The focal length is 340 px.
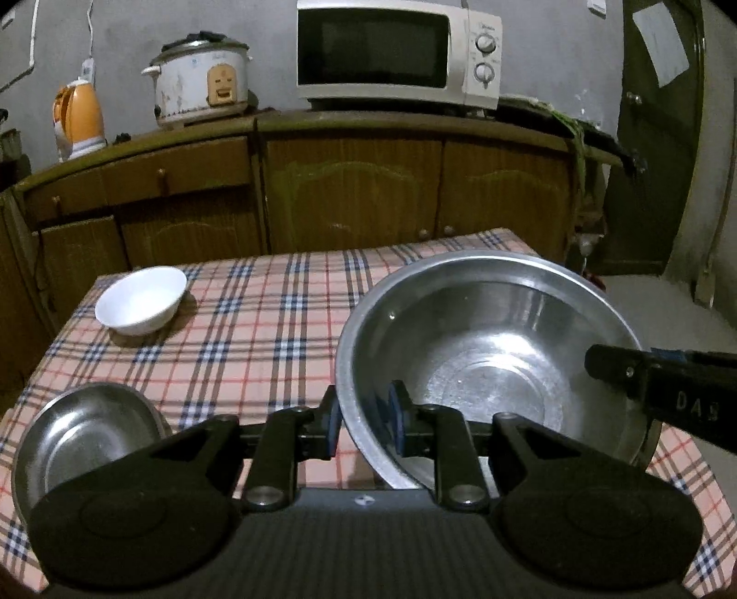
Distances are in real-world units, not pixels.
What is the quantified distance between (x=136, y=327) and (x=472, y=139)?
70.4 cm

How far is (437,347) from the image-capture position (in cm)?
20.9

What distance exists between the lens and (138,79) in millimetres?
804

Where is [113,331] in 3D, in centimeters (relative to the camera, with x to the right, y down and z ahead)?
(-38.8, 2.7, 42.2)

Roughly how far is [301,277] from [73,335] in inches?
15.91

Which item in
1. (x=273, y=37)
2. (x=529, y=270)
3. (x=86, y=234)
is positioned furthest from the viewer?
(x=273, y=37)

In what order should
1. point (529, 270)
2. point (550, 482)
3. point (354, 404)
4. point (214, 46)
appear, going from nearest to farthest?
point (550, 482)
point (354, 404)
point (529, 270)
point (214, 46)

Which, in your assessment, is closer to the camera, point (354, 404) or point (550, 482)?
point (550, 482)

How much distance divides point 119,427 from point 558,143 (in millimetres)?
938

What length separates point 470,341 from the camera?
0.213 metres

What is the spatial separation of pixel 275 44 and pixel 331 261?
0.864 metres

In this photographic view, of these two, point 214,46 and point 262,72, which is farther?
point 262,72

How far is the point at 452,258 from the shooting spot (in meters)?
0.204

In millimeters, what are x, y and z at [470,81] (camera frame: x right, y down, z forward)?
(232, -523, 618)

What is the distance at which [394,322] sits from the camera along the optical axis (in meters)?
0.193

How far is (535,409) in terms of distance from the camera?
0.603ft

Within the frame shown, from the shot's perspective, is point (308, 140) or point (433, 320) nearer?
point (433, 320)

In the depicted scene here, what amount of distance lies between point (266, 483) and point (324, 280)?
49.3 cm

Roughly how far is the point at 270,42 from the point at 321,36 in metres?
0.467

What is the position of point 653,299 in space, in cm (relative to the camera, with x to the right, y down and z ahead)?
(156.4, -8.0, 138.4)

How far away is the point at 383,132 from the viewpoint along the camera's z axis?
0.624 metres

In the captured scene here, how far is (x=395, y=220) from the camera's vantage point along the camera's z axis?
736 millimetres

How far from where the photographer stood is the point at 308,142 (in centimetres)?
62.3
